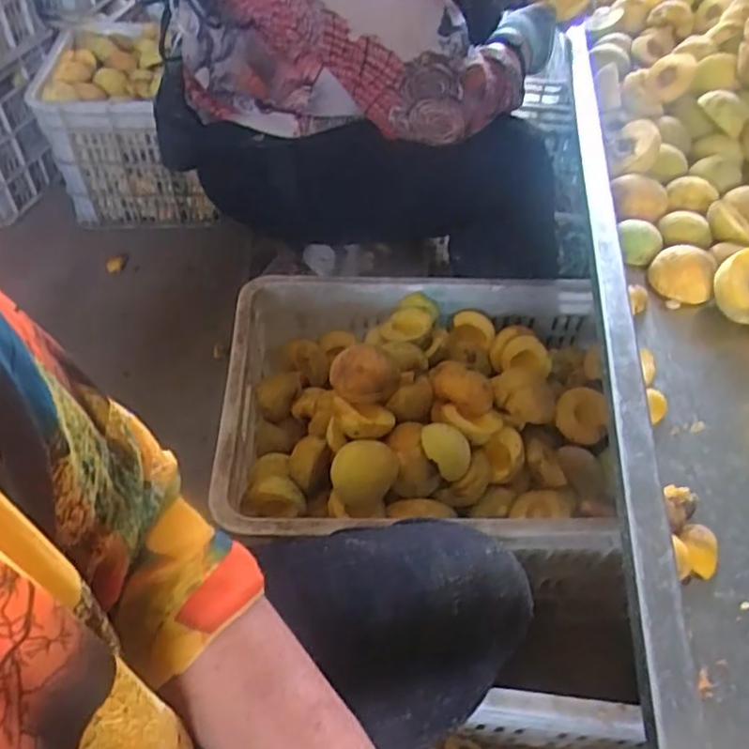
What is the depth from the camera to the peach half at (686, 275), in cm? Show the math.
Edges: (647, 271), (715, 271)
Real size parallel to the image plane ≈ 7.0 cm
Apparent size = 715 − 647 = 68 px
Focal length ≈ 620 px
Distance from the camera = focal length × real size ÷ apparent size = 620 × 7.0 ÷ 68 = 63.8 cm
